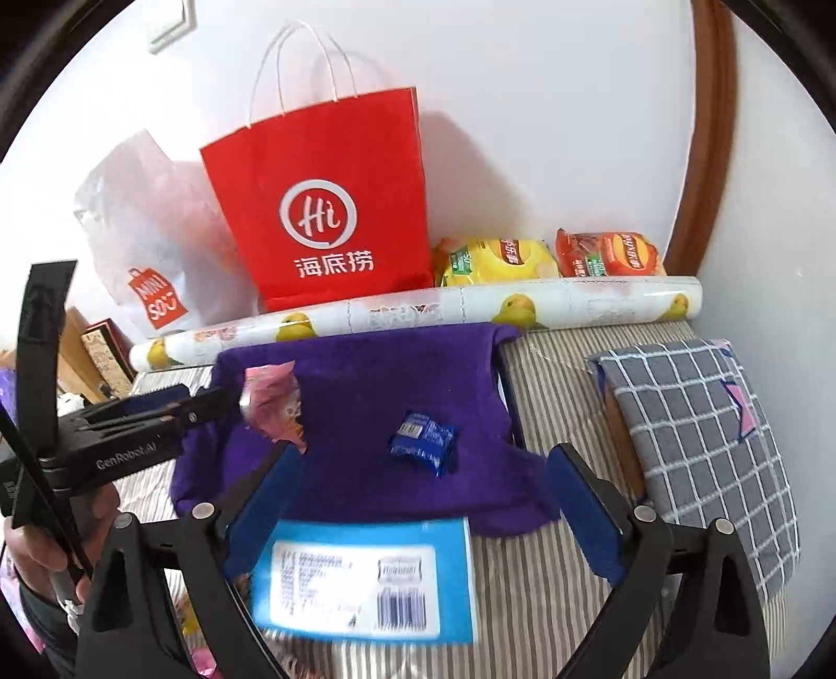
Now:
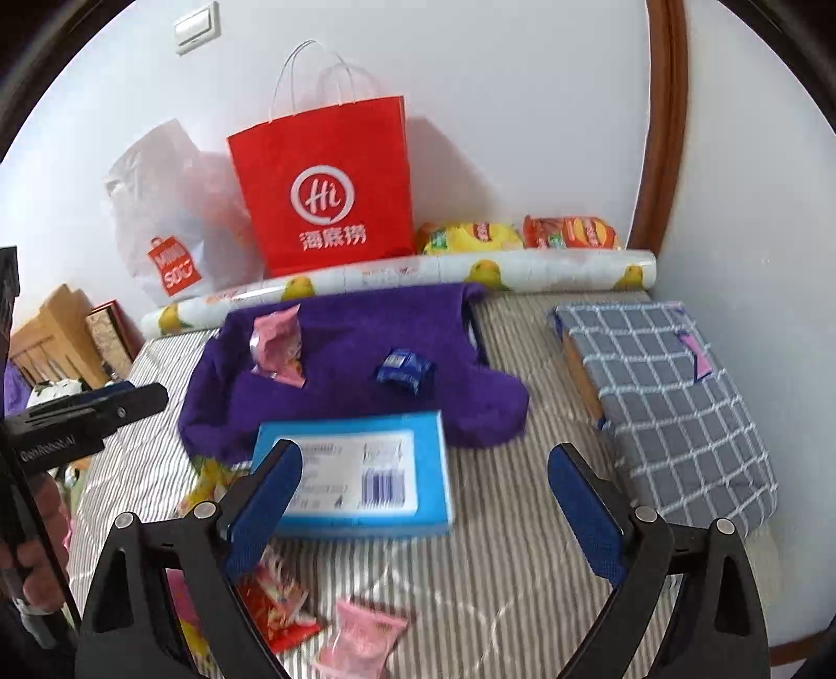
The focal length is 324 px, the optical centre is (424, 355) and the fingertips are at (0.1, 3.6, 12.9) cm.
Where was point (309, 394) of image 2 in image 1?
[312, 469]
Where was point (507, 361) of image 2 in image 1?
[541, 423]
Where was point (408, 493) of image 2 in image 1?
[430, 617]
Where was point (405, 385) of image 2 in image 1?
[424, 462]
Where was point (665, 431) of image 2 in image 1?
[706, 508]
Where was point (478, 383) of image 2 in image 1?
[509, 461]
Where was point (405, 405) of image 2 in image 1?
[426, 491]
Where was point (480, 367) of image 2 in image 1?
[514, 446]
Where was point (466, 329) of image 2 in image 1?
[495, 383]
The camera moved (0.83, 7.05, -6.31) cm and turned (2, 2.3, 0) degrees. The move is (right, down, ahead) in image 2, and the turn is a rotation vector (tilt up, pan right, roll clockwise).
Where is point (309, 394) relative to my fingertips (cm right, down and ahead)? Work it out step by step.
Match in image 1: (312, 469)
Lens distortion: too large to triangulate
Depth by eye ≈ 33.8 cm
Right of the camera ≈ -12.6 cm
Down from the camera ≈ 4.2 cm
Offset = (right, down, depth) - fingertips = (-12.6, 4.2, 33.8) - (0.1, 3.6, 12.9) = (-12.7, 0.6, 20.9) cm
If I closed now, would that point be between the fingertips? no
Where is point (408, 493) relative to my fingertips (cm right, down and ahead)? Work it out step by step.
Match in image 1: (430, 617)
Lens distortion: too large to triangulate
Depth by eye ≈ 20.8 cm
Right of the camera ≈ -1.1 cm
Down from the camera ≈ 9.5 cm
Offset = (right, down, depth) - fingertips = (-1.1, 9.5, 20.8) - (0.1, 3.6, 12.9) = (-1.2, 5.9, 7.9) cm
If I closed now, would that point be between the fingertips? no
